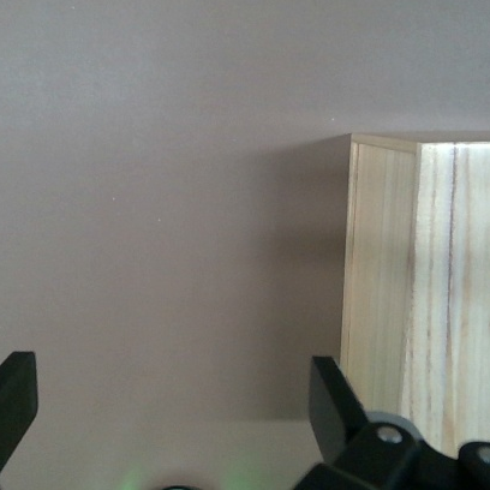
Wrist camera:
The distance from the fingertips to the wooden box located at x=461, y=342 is 35.7 cm.
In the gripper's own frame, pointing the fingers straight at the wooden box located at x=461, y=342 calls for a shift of 24.3 cm right and 8.2 cm down.
